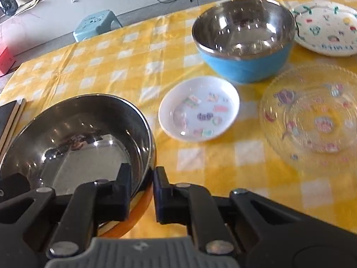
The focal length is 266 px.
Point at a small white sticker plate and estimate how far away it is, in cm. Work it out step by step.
Pixel: (200, 108)
Opposite edges: (158, 121), (239, 98)
Apparent size = sqrt((239 - 158)**2 + (121 - 98)**2) = 84 px
Actual size ~ 9.7 cm
Depth = focal length * actual size / apparent size = 266 * 9.7 / 84 = 30.7 cm
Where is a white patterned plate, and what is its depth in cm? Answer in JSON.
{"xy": [331, 28], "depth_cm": 30.3}
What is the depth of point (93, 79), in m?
0.445
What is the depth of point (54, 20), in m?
1.613
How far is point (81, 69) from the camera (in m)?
0.485
